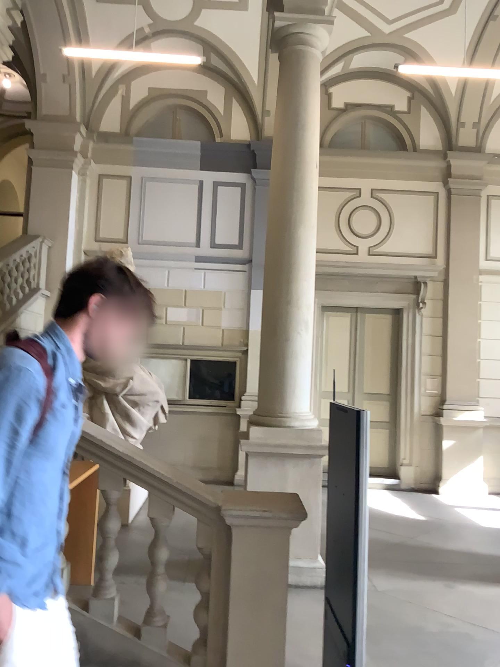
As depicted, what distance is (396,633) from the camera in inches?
167

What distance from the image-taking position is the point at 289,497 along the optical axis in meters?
2.97

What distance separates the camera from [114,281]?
1467mm

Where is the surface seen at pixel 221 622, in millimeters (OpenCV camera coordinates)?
(-142, 1520, 2850)

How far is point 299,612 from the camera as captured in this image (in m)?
4.31

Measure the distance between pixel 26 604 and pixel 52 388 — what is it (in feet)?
1.85

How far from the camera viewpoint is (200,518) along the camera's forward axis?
2.93 m

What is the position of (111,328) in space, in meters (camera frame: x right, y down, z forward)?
(-0.37, 0.01, 1.48)

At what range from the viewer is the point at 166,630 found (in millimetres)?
4141

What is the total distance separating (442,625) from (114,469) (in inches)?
121

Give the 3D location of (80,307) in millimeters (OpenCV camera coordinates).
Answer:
(-434, -48, 1432)

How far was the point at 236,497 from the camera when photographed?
117 inches

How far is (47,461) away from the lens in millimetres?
1392

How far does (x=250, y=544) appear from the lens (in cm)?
284
